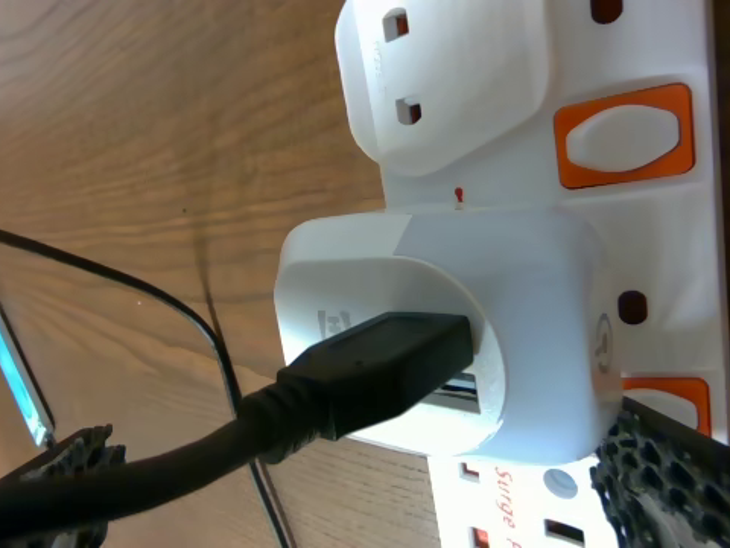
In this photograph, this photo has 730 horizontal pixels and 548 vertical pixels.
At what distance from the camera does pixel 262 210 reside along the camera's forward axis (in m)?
0.193

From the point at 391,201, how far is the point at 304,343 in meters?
0.042

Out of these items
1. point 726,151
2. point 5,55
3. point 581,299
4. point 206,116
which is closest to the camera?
point 581,299

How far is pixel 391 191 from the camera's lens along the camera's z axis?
12.2 centimetres

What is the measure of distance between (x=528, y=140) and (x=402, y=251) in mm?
36

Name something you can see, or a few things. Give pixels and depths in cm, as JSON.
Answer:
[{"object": "white adapter", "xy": [537, 335], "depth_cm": 7.5}]

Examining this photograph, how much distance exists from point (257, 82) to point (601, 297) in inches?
5.67

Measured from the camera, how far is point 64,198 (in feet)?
1.016

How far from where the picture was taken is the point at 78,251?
31.6cm

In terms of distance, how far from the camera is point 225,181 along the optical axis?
0.203m

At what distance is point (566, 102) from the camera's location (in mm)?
93

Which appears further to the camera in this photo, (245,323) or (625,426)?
(245,323)

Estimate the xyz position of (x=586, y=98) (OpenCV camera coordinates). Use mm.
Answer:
(40, -32, 92)

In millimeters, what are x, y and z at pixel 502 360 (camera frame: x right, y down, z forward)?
(21, 13, 76)

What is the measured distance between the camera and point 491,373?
0.078m

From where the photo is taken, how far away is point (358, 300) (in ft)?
0.299

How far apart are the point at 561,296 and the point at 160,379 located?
0.265 metres

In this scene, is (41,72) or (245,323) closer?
(245,323)
